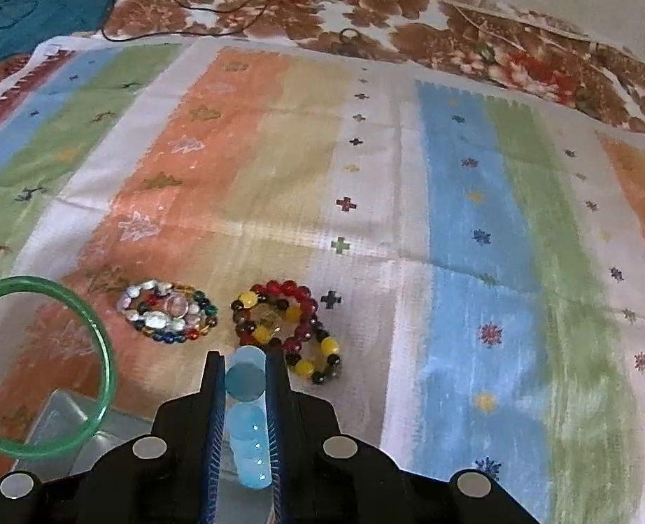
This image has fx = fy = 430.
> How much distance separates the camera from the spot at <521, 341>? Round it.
0.34 m.
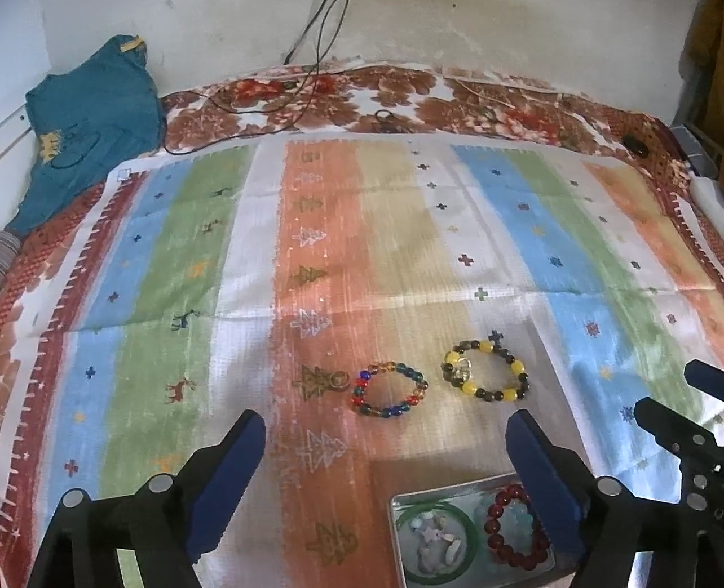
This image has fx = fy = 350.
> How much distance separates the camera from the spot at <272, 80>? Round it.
0.77 m.
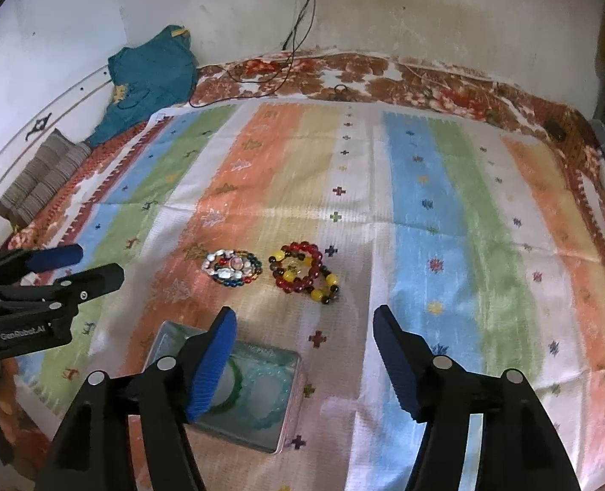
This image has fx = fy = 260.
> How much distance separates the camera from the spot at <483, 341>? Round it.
0.24 m.
